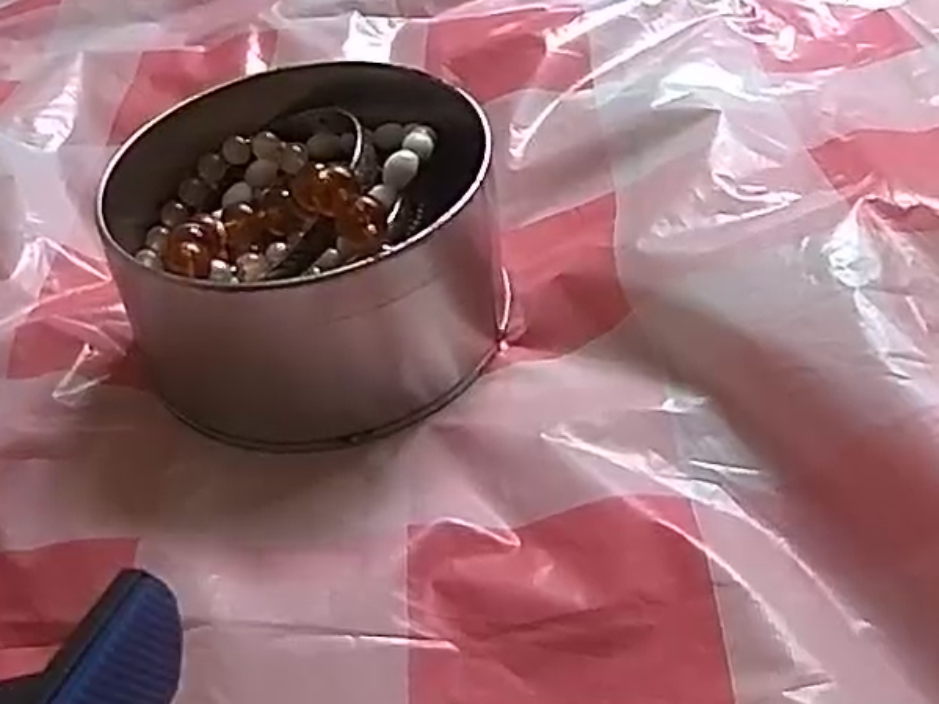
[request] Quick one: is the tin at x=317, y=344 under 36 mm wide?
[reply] No.
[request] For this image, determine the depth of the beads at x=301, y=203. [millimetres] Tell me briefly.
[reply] The distance from the camera to the beads at x=301, y=203 is 226 mm.
